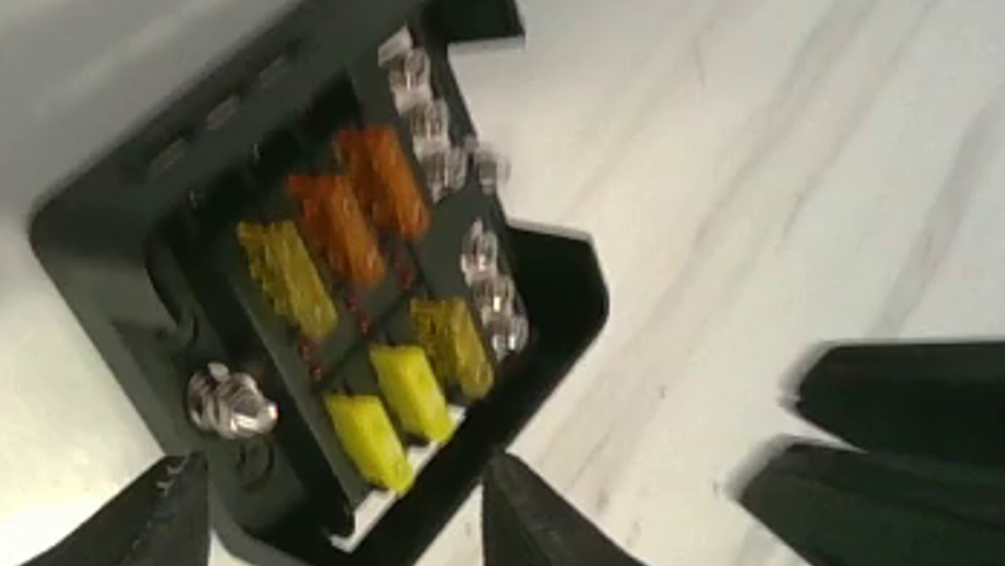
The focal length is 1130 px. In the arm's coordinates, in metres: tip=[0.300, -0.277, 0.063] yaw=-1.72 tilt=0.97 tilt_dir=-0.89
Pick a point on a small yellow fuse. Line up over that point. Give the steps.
Small yellow fuse: pixel (449, 333)
Where the gripper would land: (76, 388)
Offset right in the image ≈ 0.057 m
Offset up in the image ≈ 0.006 m
Image right, in the arm's axes = (cos(yaw), sin(yaw)) = (cos(-1.72), sin(-1.72)) = (-0.149, -0.989)
Image up, in the arm's axes = (-sin(yaw), cos(yaw)) = (0.989, -0.149)
Move = offset right * image right + offset up * image up = 0.057 * (-0.149, -0.989) + 0.006 * (0.989, -0.149) = (-0.003, -0.057) m
Goal = tip + move = (0.300, -0.277) + (-0.003, -0.057) = (0.297, -0.334) m
Length of the move = sqrt((-0.003)^2 + (-0.057)^2) = 0.057 m
Lined up to begin with (within 0.02 m)? 0.057 >= 0.02, so no
